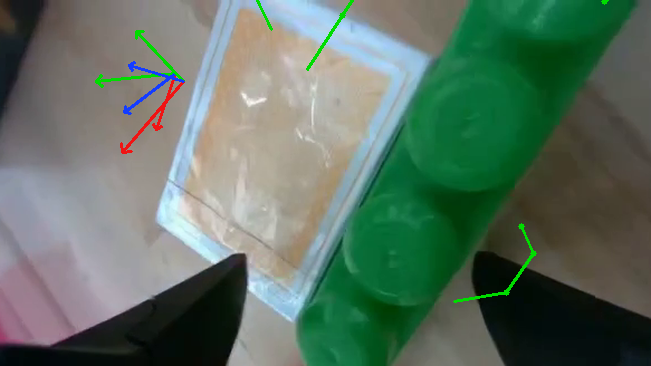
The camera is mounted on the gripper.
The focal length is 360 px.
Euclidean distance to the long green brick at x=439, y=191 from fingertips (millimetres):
41
